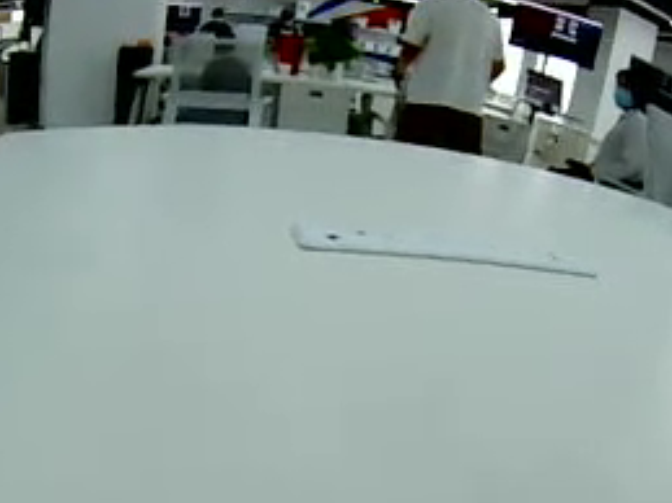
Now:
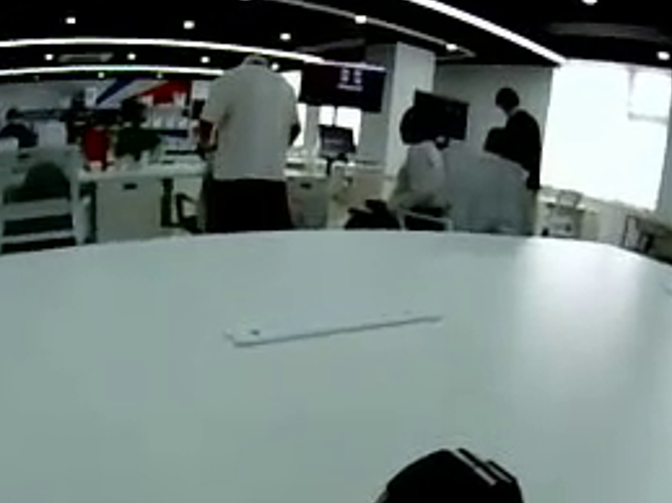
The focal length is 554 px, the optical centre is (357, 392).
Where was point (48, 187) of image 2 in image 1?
[227, 81]
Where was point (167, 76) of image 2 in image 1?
[384, 2]
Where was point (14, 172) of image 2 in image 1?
[196, 63]
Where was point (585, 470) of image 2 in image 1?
out of view
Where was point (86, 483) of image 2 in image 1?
out of view
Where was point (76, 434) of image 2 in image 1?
[15, 312]
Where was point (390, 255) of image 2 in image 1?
[548, 196]
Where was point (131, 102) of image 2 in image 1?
[343, 20]
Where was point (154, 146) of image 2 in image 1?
[350, 61]
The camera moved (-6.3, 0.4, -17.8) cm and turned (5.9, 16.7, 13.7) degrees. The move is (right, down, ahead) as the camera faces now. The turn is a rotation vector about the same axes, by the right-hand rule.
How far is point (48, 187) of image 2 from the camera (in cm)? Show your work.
Same point in image 1: (227, 81)
Lens distortion: too large to triangulate
Depth ≈ 258.0 cm
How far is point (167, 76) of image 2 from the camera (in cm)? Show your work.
Same point in image 1: (384, 2)
Lens distortion: too large to triangulate
Depth ≈ 570.6 cm
